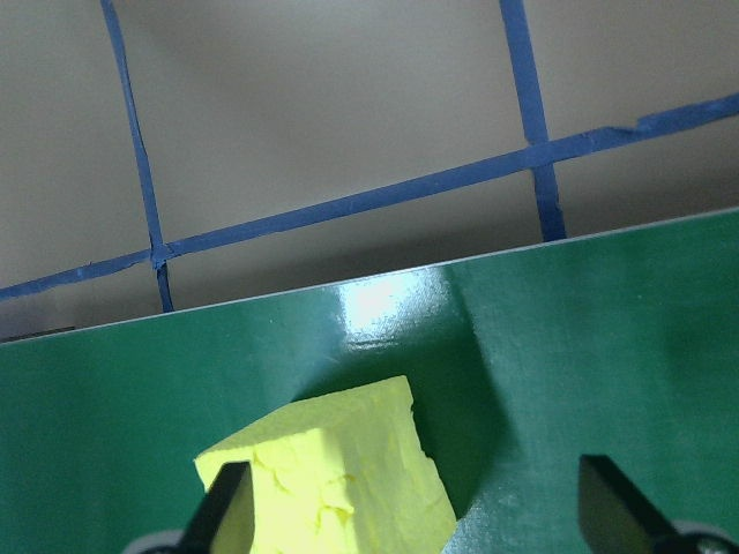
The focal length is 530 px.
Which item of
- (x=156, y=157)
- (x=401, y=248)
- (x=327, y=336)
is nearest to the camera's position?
(x=327, y=336)

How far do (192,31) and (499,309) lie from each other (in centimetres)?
25.4

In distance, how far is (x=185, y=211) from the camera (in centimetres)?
33.4

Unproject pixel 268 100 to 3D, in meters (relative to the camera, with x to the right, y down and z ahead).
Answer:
(-0.060, -0.099, 0.301)

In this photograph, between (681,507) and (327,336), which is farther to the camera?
(327,336)

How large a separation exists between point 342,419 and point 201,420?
0.381ft

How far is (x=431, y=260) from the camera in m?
0.271

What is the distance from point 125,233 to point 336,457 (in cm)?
26.6

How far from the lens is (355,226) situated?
0.287 m

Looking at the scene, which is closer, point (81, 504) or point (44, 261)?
point (81, 504)

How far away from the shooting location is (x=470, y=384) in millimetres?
197

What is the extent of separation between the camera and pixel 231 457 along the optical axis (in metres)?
0.171

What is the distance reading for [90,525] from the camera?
0.294m

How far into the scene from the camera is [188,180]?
330 mm

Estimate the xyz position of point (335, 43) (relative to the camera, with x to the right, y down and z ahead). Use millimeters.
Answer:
(-20, -122, 281)

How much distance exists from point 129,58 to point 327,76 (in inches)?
5.74

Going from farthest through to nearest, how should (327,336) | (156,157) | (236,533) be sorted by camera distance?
(156,157), (327,336), (236,533)

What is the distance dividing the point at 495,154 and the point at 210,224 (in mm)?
176

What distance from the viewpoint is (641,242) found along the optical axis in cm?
16.9

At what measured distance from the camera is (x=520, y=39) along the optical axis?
0.243 m

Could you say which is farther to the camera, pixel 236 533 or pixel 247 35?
pixel 247 35

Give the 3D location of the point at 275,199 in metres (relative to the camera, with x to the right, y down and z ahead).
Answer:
(-0.057, -0.044, 0.305)

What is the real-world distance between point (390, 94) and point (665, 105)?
125mm
